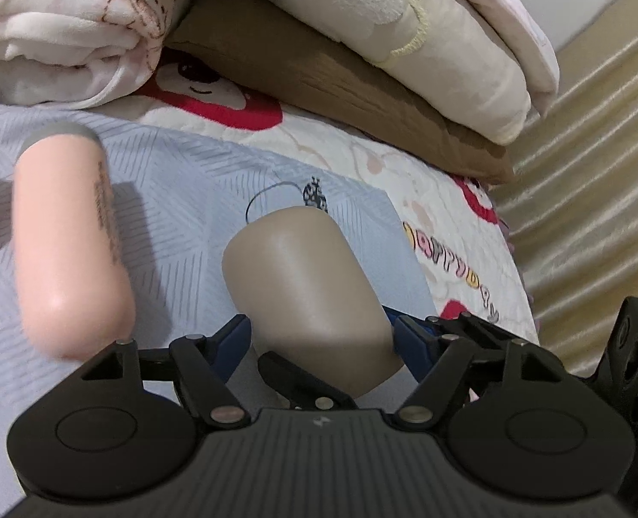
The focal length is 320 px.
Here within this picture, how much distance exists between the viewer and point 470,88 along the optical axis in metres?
0.366

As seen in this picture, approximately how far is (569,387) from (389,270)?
246 mm

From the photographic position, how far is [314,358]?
13.4 cm

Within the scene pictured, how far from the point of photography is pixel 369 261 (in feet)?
0.957

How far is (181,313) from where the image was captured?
0.173 metres

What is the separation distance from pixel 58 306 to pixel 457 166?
580mm

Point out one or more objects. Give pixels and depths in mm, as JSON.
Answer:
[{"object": "beige cup", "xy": [302, 291], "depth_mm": 143}, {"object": "light blue patterned cloth", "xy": [178, 187], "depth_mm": 210}, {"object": "brown pillow", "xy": [337, 89], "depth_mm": 348}, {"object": "pink bottle", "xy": [71, 243], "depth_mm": 104}]

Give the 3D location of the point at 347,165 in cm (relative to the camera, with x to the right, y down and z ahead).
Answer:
(3.5, -11.3, 37.5)

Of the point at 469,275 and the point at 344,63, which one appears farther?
the point at 469,275

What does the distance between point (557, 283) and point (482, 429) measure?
0.876m

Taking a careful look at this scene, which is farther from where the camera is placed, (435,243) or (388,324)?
(435,243)

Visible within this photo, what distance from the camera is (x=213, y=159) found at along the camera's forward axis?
0.239 metres

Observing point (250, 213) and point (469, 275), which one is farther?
point (469, 275)

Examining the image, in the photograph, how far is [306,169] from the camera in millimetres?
298

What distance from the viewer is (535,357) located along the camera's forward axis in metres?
0.074

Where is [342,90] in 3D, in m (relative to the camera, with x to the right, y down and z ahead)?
(0.028, -0.204, 0.352)

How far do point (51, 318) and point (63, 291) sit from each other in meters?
0.013

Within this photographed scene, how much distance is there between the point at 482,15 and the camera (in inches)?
11.93
